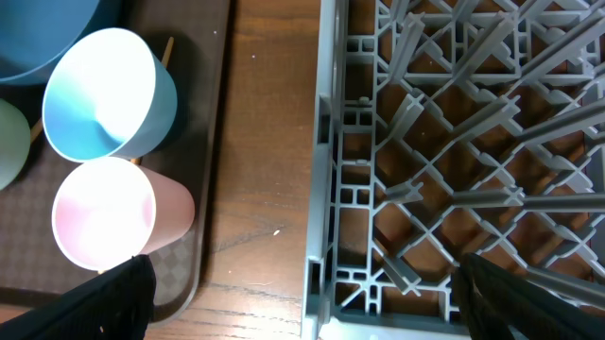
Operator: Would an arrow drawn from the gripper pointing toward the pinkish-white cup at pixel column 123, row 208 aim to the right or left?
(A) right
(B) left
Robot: B
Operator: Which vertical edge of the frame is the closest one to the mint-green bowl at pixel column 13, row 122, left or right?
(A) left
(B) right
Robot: A
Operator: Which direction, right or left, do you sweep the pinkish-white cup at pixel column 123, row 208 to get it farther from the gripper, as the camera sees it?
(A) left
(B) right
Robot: A
